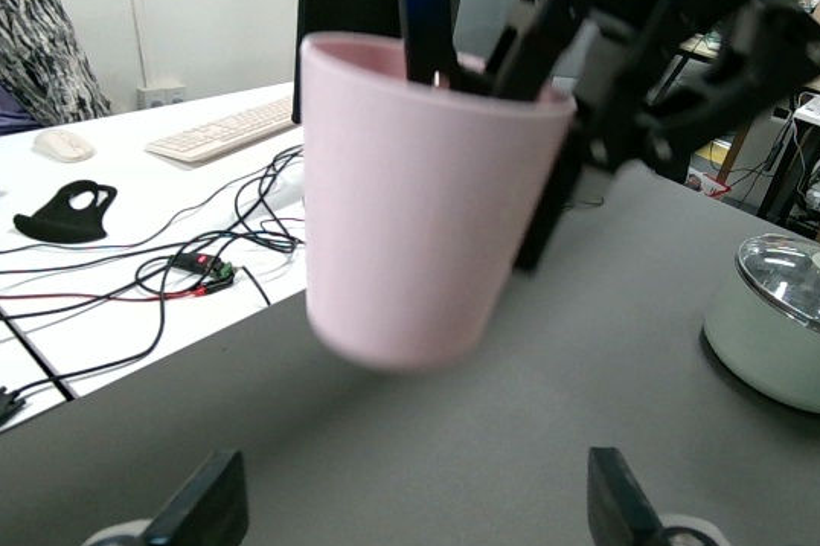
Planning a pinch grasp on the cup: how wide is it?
Around 6.9 cm, I'd say.
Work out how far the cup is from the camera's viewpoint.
That's 16.6 cm.
